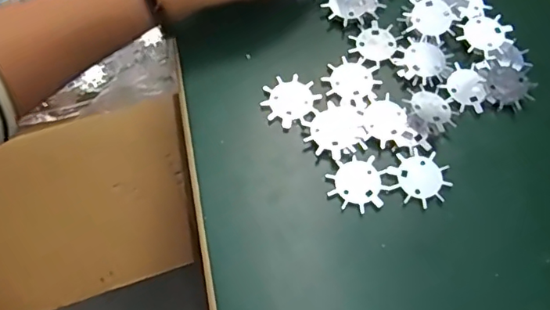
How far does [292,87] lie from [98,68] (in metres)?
0.493

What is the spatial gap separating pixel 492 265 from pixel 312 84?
0.168 metres

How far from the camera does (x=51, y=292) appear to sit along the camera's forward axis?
0.605m

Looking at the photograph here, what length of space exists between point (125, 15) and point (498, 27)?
264 mm

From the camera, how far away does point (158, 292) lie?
3.364ft

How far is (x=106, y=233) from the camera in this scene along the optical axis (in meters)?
0.615

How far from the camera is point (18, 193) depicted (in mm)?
604

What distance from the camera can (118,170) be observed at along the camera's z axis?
612mm

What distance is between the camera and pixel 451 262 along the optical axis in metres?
0.321

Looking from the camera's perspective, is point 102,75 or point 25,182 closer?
point 25,182

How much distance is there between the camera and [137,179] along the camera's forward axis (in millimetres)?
613

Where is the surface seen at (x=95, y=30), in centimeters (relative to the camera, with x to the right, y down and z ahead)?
(-11.8, -8.1, 34.8)

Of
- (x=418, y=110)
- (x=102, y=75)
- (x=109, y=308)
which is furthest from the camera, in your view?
(x=109, y=308)

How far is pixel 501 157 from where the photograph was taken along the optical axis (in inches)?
13.86

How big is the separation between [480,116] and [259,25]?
175mm

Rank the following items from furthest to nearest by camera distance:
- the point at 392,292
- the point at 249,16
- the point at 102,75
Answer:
the point at 102,75, the point at 249,16, the point at 392,292

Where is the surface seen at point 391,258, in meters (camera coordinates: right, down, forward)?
(0.073, 0.065, 0.325)

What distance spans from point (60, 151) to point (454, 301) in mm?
474

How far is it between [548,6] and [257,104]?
9.15 inches

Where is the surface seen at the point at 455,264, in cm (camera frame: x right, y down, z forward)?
(11.2, 6.8, 32.0)

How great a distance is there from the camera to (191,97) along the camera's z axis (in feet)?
1.219

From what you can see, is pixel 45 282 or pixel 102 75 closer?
pixel 45 282

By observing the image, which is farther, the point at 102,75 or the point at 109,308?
the point at 109,308
